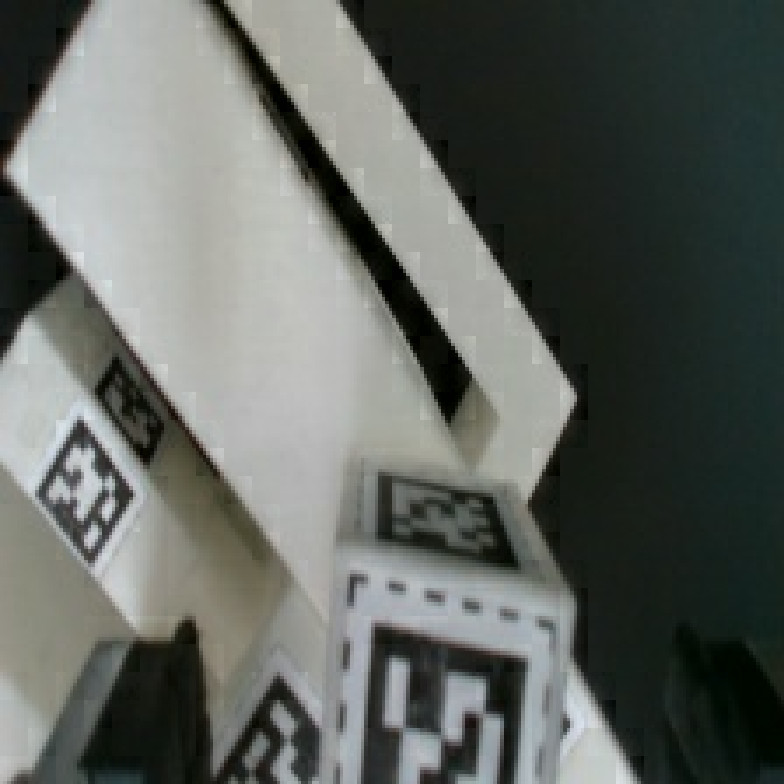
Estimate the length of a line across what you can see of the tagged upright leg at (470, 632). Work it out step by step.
Real size ≈ 2.8 cm
Opposite edges: (330, 621), (571, 641)
Size in pixels = √((571 - 330)² + (641 - 621)²) = 242 px
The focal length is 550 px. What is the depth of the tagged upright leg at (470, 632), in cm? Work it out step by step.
Depth = focal length × real size / size in pixels = 550 × 2.8 / 242 = 6.4 cm
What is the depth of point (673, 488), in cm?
23.2
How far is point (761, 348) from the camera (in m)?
0.230
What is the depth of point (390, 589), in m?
0.064
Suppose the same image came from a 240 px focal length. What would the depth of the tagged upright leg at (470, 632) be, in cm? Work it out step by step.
Depth = focal length × real size / size in pixels = 240 × 2.8 / 242 = 2.8 cm
